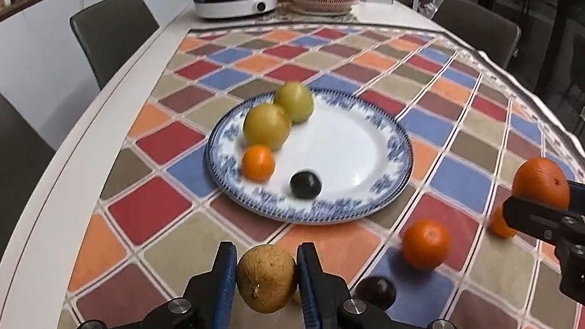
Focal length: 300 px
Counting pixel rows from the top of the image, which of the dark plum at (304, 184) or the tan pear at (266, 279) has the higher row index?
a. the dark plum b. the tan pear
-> b
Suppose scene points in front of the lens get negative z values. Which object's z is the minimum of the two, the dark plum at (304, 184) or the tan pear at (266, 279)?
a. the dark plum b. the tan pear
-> a
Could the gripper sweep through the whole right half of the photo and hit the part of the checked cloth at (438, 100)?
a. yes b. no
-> a
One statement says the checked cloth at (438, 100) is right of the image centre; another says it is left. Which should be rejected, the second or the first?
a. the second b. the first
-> a
